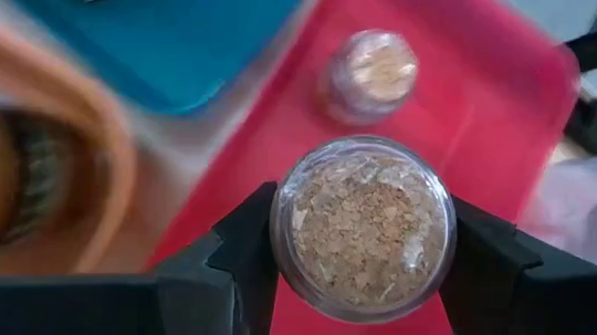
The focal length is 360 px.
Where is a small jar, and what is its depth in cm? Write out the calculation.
Pixel: (364, 219)
Opposite edges: (297, 163), (430, 296)
Size in pixels = √((430 − 297)² + (296 − 163)²) = 188 px
Physical size ≈ 4.0 cm
Depth = focal length × physical size ÷ size in pixels = 360 × 4.0 ÷ 188 = 7.7 cm
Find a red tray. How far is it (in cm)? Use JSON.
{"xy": [482, 117], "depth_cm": 22.7}
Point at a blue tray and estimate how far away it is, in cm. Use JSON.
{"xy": [189, 18], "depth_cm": 19.8}
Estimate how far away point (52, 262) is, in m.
0.169
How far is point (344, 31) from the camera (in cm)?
21.6
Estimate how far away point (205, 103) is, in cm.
19.6
